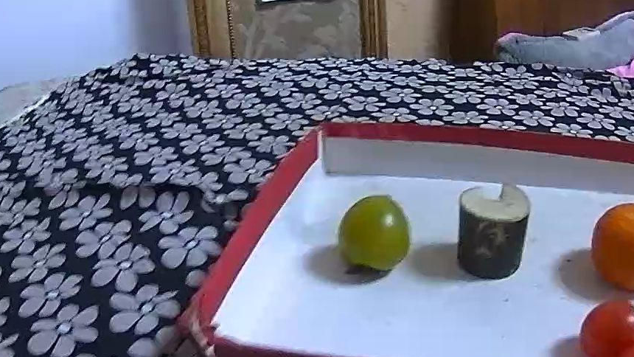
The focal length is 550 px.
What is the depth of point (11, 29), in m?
0.786
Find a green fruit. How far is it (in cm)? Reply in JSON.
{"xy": [373, 229], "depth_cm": 24.8}
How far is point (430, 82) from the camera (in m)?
0.548
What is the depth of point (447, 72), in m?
0.582
